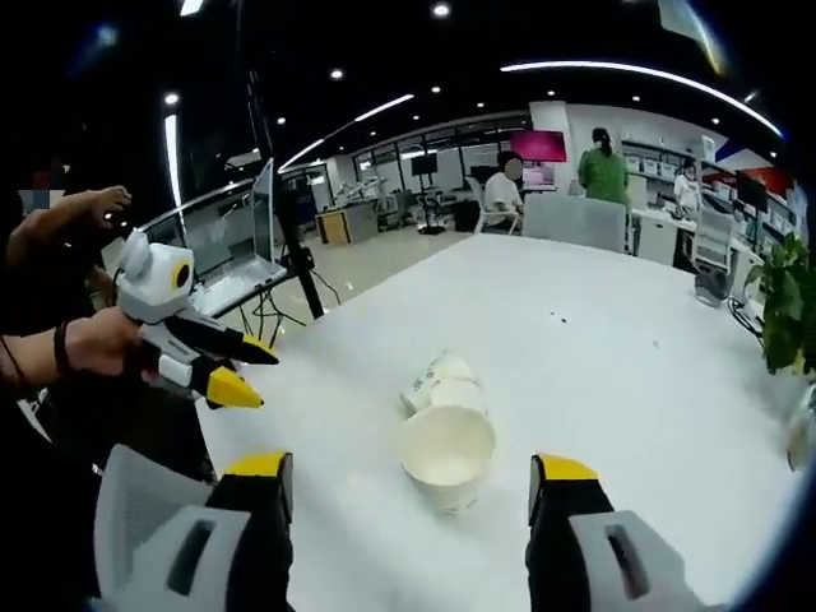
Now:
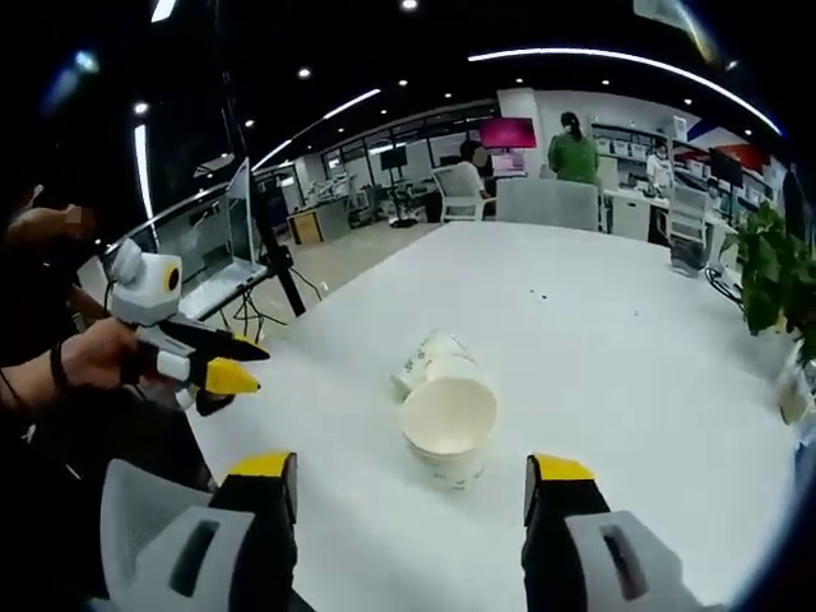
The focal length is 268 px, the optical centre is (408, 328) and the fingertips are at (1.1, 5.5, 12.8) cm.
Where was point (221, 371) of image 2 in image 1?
[222, 384]
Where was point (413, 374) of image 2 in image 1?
[420, 393]
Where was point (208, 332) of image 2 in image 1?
[217, 331]
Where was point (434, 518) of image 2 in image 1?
[426, 540]
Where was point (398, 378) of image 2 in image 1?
[405, 396]
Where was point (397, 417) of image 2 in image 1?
[399, 440]
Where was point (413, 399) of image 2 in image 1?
[414, 424]
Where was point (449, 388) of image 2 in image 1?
[449, 417]
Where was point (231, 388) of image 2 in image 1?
[231, 400]
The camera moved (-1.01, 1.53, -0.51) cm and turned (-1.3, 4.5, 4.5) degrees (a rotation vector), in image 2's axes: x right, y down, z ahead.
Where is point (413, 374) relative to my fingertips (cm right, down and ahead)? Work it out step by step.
Same point in image 1: (420, 393)
Lens distortion: too large to triangulate
Depth by eye ≈ 31.5 cm
Right of the camera = (x - centre x) × depth / focal length = (413 - 408) × 31.5 / 268 = 0.6 cm
Down from the camera = (y - centre y) × depth / focal length = (374 - 328) × 31.5 / 268 = 5.4 cm
Offset = (right, down, depth) - fingertips = (0.6, 5.4, 31.5) - (1.1, 5.5, 12.8) = (-0.5, -0.1, 18.7) cm
Would the fingertips close on that exact spot? no
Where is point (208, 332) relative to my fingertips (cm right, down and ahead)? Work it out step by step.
Same point in image 1: (217, 331)
Lens distortion: too large to triangulate
Depth by eye ≈ 23.6 cm
Right of the camera ≈ -22.1 cm
Down from the camera ≈ 0.4 cm
Offset = (right, down, depth) - fingertips = (-22.1, 0.4, 23.6) - (1.1, 5.5, 12.8) = (-23.2, -5.1, 10.8) cm
Would the fingertips close on that exact spot? no
